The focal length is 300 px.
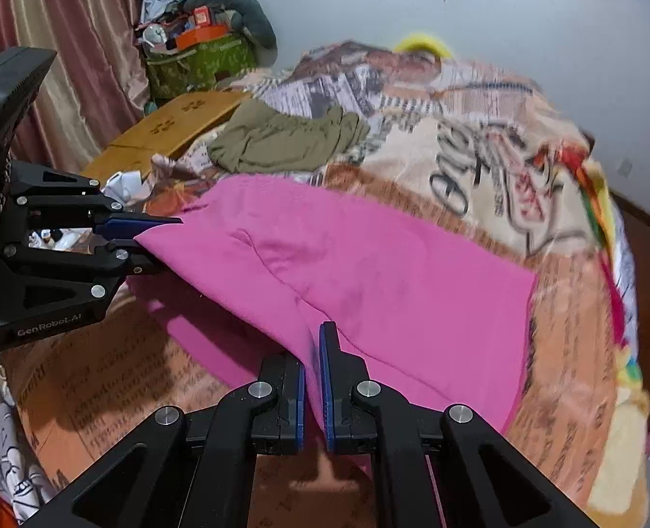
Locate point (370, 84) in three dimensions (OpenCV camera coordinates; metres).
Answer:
(0.114, -0.431, 0.614)

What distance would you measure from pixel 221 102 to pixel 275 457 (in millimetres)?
902

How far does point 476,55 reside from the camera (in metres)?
1.02

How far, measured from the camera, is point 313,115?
594mm

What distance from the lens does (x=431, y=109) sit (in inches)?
21.72

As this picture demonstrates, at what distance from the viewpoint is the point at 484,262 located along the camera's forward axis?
25.5 cm

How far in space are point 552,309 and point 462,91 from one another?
520mm

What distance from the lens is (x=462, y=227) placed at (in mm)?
318

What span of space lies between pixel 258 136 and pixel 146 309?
0.42 meters

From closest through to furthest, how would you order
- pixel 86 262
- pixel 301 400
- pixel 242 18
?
pixel 301 400 < pixel 86 262 < pixel 242 18

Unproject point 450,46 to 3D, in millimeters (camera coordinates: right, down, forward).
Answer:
(627, -1041, 1053)

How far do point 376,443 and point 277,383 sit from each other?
3.8cm

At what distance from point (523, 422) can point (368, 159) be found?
33.3 centimetres

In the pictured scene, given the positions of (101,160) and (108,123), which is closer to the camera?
(101,160)

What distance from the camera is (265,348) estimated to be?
0.524 feet

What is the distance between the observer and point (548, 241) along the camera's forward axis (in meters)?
0.28

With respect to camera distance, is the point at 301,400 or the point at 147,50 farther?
the point at 147,50

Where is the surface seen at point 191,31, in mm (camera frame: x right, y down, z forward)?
(-658, -1186, 1044)

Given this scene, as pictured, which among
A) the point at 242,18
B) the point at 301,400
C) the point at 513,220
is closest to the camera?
the point at 301,400

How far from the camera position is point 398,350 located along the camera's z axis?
0.19 metres

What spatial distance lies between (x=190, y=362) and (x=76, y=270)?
85 mm

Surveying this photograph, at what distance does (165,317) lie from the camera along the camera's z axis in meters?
0.17

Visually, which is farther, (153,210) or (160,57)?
(160,57)
